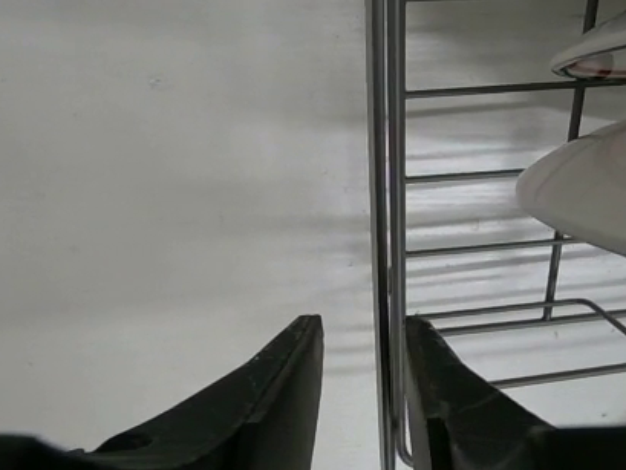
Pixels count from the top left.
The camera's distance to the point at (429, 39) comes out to 21 cm.
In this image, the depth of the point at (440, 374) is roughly 10 cm.
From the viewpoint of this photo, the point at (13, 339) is 26 cm away.
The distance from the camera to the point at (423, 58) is 21 cm.
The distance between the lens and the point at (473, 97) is 22 cm.
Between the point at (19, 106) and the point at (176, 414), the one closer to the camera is the point at (176, 414).
